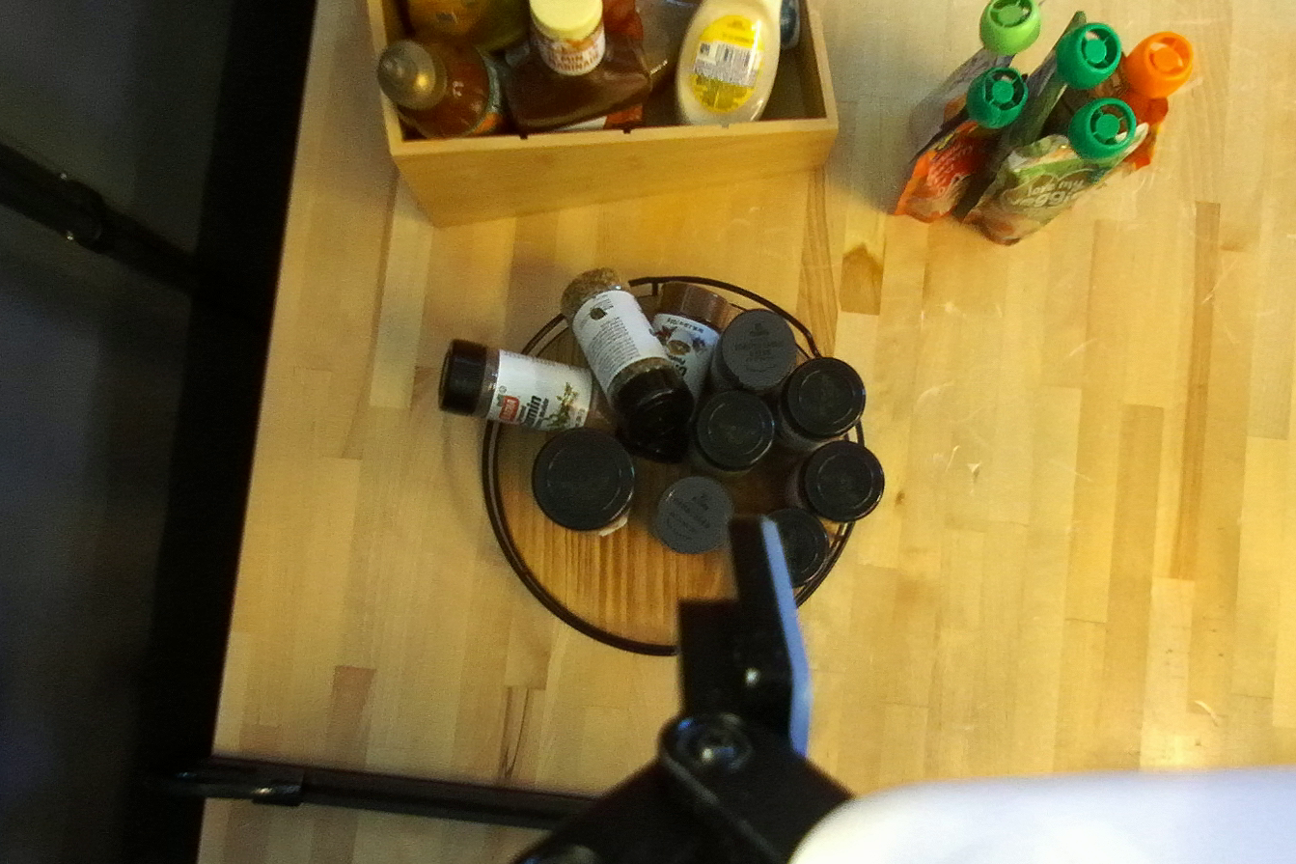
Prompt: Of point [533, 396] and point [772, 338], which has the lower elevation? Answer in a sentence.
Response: It's point [533, 396].

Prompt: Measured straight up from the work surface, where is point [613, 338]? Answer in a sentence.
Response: It's 10.0 centimetres up.

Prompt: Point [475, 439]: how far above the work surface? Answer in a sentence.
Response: Its height is 0.0 centimetres.

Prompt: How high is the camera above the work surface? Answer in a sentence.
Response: The camera is at 68.0 centimetres.

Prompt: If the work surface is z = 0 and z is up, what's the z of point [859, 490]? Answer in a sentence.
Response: Its height is 13.5 centimetres.

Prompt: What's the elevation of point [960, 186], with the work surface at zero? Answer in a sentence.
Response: Its height is 6.8 centimetres.

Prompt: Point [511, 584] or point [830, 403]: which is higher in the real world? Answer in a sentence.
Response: Point [830, 403] is higher.

